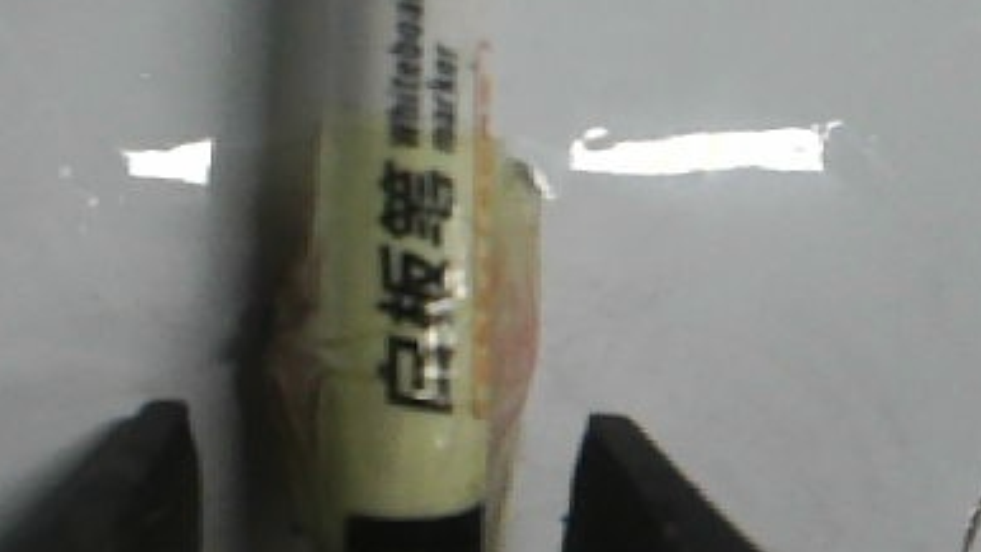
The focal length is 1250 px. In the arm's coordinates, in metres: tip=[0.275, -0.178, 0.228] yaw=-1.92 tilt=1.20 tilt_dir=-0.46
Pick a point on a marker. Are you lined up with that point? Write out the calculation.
Marker: pixel (410, 156)
Where the gripper would land if it went straight down: (381, 501)
Gap right in the image ≈ -0.008 m (measured in the arm's xy plane; from this camera angle, the point appears right of the landing spot)
Gap up in the image ≈ 0.009 m
Image right, in the arm's axes = (cos(yaw), sin(yaw)) = (cos(-1.92), sin(-1.92)) = (-0.342, -0.940)
Image up, in the arm's axes = (-sin(yaw), cos(yaw)) = (0.940, -0.342)
Move = gap right * image right + gap up * image up = -0.008 * (-0.342, -0.940) + 0.009 * (0.940, -0.342) = (0.011, 0.004) m
Goal = tip + move = (0.275, -0.178) + (0.011, 0.004) = (0.286, -0.174) m
Distance to move = sqrt(0.011^2 + 0.004^2) = 0.012 m
Lined up (within 0.02 m)? 0.012 < 0.02, so yes
